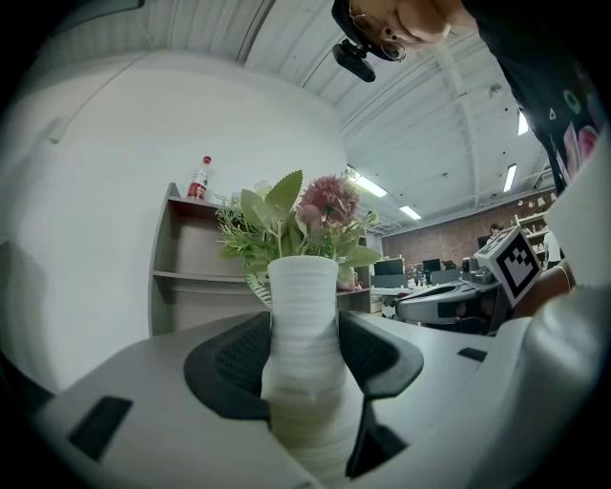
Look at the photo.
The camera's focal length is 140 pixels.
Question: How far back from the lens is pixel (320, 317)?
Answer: 0.078 metres

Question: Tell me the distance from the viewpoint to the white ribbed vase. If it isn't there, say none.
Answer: 0.077 metres

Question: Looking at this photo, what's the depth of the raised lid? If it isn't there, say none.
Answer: none

